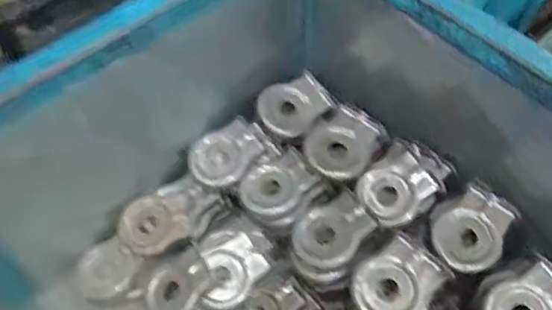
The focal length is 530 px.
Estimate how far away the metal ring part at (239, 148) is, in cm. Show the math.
Edges: (193, 176), (263, 131)
Physical span: about 13.5 cm
Apparent span = sqrt((263 - 193)^2 + (176 - 131)^2) = 83 px
Depth = focal length * physical span / apparent span = 530 * 13.5 / 83 = 86.2 cm
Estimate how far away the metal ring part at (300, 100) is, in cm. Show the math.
Edges: (265, 126), (316, 79)
Physical span: about 11.8 cm
Apparent span = sqrt((316 - 265)^2 + (126 - 79)^2) = 69 px
Depth = focal length * physical span / apparent span = 530 * 11.8 / 69 = 90.6 cm
